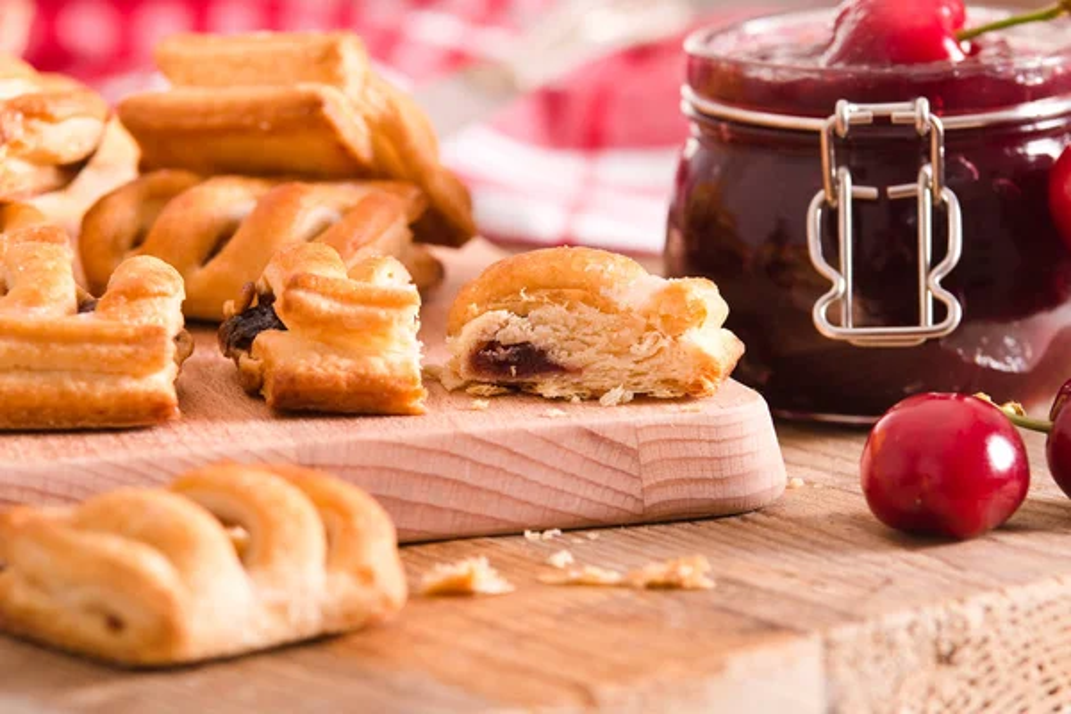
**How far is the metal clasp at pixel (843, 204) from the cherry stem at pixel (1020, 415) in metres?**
~0.044 m

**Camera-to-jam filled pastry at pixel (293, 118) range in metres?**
~0.469 m

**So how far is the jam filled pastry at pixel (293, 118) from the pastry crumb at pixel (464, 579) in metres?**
~0.135 m

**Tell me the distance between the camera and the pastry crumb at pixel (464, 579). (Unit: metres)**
~0.362 m

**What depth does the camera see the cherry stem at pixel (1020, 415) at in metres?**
~0.418 m

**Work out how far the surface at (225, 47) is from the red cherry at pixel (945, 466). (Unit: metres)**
~0.180 m

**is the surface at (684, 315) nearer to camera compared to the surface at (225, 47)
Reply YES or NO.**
YES

